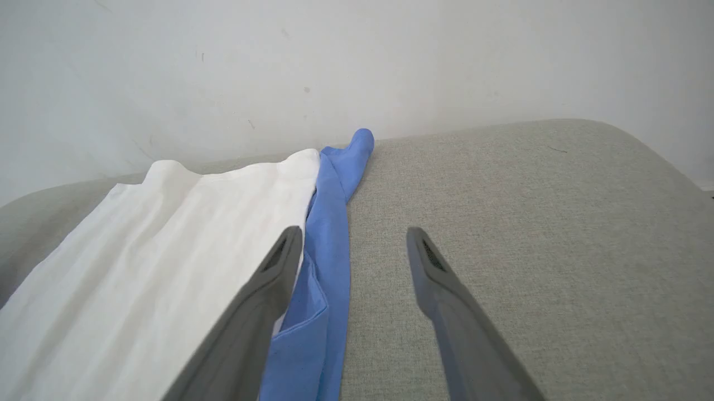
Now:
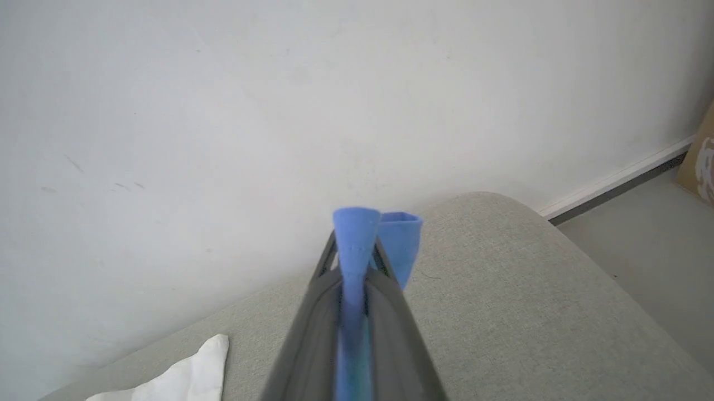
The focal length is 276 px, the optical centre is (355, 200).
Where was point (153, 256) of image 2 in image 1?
[265, 61]
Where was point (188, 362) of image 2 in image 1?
[274, 164]
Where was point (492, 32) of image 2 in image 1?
out of view
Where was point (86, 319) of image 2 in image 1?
[163, 108]
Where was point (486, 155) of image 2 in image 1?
[605, 97]
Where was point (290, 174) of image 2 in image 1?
[435, 26]
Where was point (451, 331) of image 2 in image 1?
[579, 183]
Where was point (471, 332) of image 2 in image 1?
[601, 187]
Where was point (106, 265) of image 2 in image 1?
[218, 51]
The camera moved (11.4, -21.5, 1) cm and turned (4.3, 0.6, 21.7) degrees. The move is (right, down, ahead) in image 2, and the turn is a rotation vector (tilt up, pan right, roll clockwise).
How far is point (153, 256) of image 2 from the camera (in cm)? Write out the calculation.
Match in image 1: (265, 61)
Lens distortion: small
Corrected for the turn = (265, 61) rotated by (-4.3, -0.6, -21.7) degrees = (224, 127)
Shift in y = 127 - 256 = -129 px
Pixels from centre = 127 - 200 = -73 px
Depth = (focal length · move down - pixels from centre · move ahead) / shift = (276 · (-21.5) - (-73) · 1) / (-129) = (-5934 - (-73)) / (-129) = -5861 / (-129) = 45.4 cm
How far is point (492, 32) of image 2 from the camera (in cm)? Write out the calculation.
Match in image 1: out of view, so can't triangulate
Estimated depth ≈ 36.1 cm
